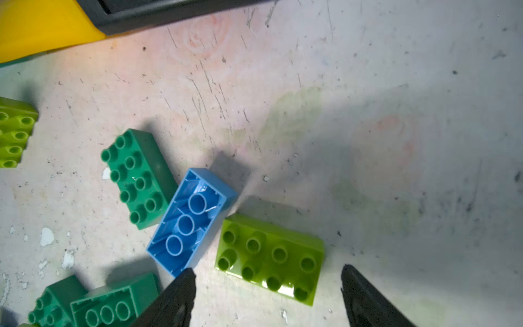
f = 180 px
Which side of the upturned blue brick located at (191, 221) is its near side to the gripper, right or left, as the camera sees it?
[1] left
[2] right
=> [2]
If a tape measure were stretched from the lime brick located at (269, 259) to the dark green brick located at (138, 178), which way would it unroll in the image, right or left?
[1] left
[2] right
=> [1]
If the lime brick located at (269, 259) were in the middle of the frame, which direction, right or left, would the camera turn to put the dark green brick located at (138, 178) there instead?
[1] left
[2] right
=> [1]
